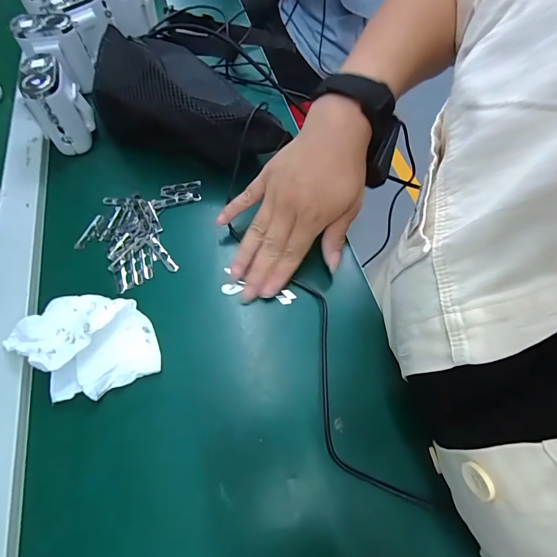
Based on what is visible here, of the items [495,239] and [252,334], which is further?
[252,334]

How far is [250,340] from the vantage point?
0.30 meters

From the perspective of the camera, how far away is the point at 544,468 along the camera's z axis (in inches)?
5.51

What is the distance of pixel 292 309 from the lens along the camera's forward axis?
312 millimetres

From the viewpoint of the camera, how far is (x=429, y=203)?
19.4cm

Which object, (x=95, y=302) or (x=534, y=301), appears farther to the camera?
(x=95, y=302)

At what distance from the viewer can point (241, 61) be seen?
44.8 cm

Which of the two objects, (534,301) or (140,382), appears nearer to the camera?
(534,301)

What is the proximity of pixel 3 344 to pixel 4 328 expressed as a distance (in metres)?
0.02

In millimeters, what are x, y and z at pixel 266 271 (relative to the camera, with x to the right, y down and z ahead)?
(-11, -6, 309)

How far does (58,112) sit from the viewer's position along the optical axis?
1.142 ft

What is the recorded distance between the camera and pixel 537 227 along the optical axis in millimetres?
148

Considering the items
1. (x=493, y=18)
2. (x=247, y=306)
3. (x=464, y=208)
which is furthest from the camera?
(x=247, y=306)

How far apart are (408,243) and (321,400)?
15.1 centimetres

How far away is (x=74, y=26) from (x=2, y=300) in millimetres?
323

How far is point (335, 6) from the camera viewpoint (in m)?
0.69

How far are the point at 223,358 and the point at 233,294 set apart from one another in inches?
2.25

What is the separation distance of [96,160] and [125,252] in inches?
6.14

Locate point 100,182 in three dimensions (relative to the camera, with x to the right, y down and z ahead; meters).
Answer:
(-0.214, -0.116, 0.408)

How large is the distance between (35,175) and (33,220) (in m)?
0.06

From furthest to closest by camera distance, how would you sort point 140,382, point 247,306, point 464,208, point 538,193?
point 247,306 → point 140,382 → point 464,208 → point 538,193

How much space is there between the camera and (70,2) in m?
0.41

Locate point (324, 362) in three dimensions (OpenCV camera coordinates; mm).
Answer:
(39, 71, 298)
